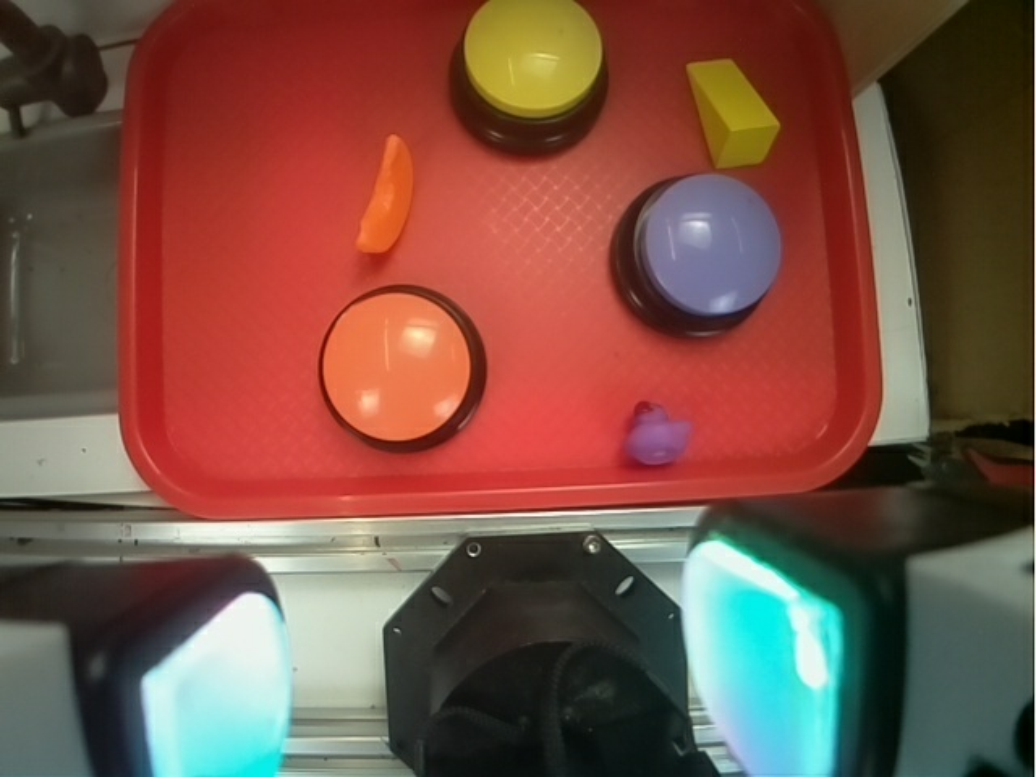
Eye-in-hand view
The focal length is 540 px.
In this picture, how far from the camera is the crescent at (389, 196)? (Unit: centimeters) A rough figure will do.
27 cm.
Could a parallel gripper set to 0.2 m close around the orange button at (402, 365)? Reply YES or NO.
YES.
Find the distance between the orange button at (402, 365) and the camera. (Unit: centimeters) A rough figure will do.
26 cm.
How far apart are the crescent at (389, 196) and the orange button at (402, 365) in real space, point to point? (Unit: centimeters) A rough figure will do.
9 cm.
